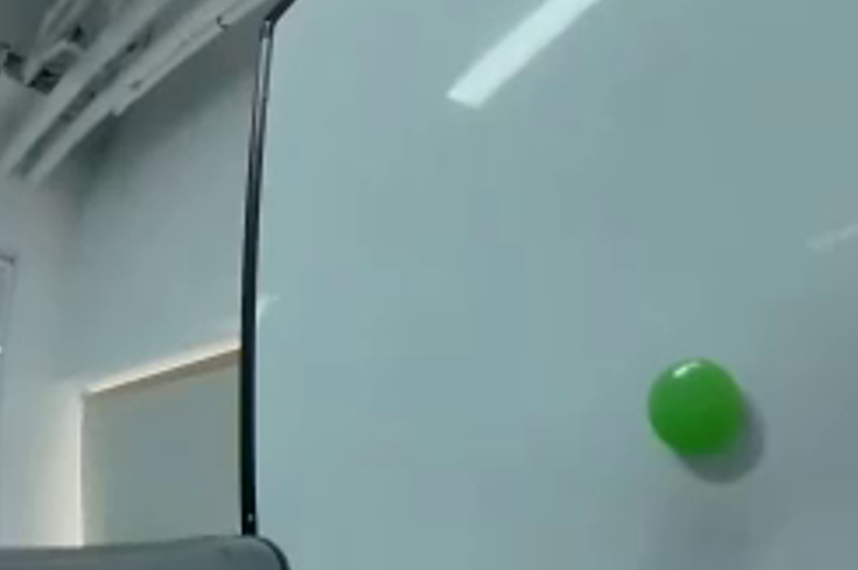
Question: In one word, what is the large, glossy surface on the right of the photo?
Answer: Whiteboard

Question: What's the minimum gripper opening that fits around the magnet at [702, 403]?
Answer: 3 centimeters, roughly.

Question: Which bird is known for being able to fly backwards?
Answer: The hummingbird

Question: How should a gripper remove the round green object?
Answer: Grip it by its sides and pull it straight away from the surface.

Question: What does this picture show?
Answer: A round green object is stuck to a large, glossy white board with a dark edge, in a room with white walls and exposed pipes or ducts near the ceiling.

